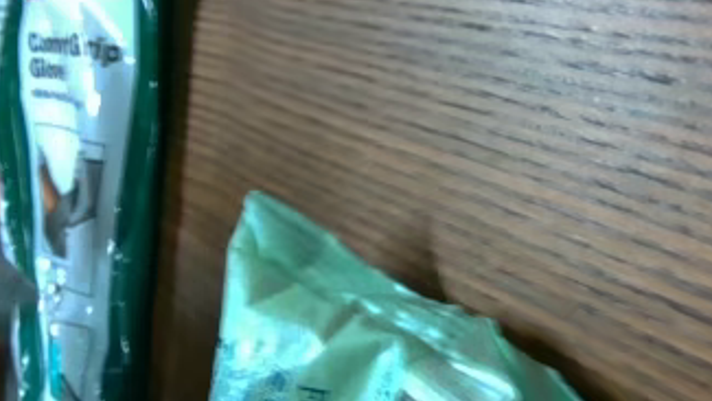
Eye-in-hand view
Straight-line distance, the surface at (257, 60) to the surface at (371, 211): 45 millimeters.
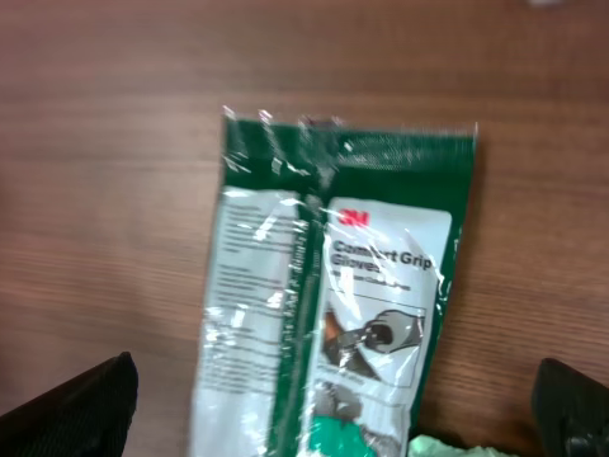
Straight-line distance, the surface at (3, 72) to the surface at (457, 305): 349 millimeters.
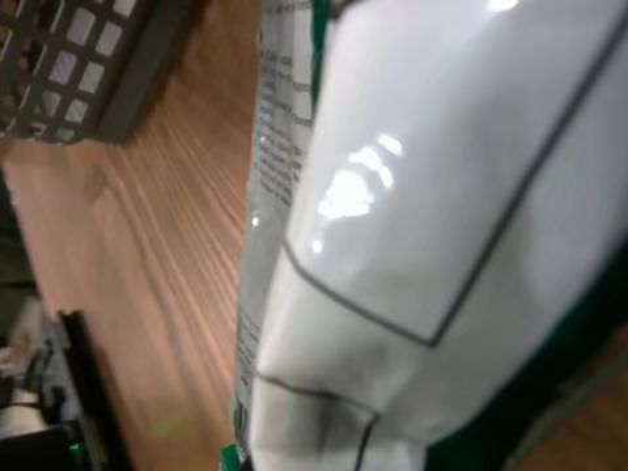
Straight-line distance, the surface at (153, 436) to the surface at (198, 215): 174 millimeters.
